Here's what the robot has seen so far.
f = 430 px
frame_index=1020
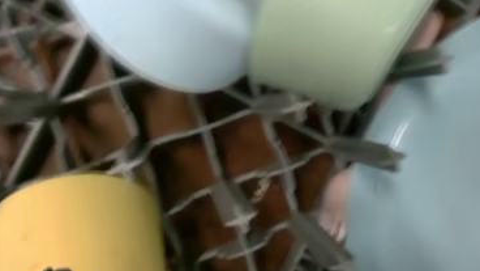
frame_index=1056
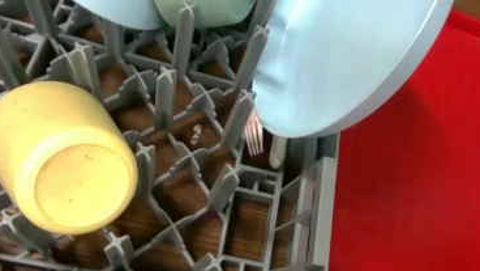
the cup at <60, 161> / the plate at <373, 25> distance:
8.0 in
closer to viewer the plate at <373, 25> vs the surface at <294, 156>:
The plate at <373, 25>
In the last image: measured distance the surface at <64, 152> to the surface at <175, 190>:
5.3 in
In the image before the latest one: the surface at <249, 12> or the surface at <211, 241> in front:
The surface at <249, 12>
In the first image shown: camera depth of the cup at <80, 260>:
6.6 in
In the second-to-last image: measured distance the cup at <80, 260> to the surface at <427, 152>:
7.2 in
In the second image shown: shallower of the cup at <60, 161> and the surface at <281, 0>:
The cup at <60, 161>
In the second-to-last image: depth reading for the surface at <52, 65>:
10.0 in
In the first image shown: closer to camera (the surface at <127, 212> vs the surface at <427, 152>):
The surface at <127, 212>
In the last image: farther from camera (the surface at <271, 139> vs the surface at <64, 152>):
The surface at <271, 139>
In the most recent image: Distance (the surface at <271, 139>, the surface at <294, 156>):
1.3 in
